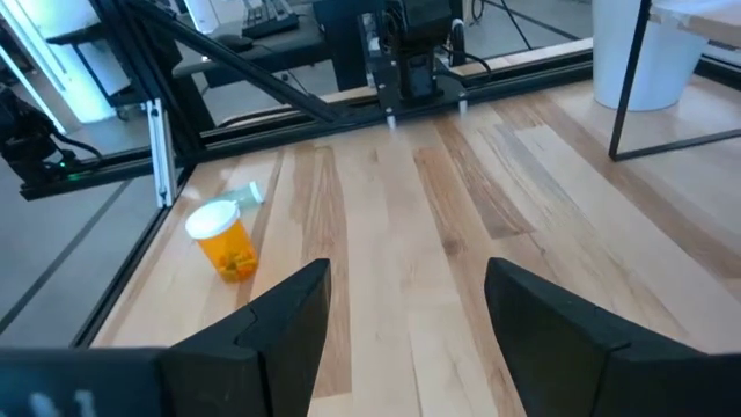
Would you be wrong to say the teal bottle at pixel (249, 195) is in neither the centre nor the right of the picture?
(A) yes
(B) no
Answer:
B
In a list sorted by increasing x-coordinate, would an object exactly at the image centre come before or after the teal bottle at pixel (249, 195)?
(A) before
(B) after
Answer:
B
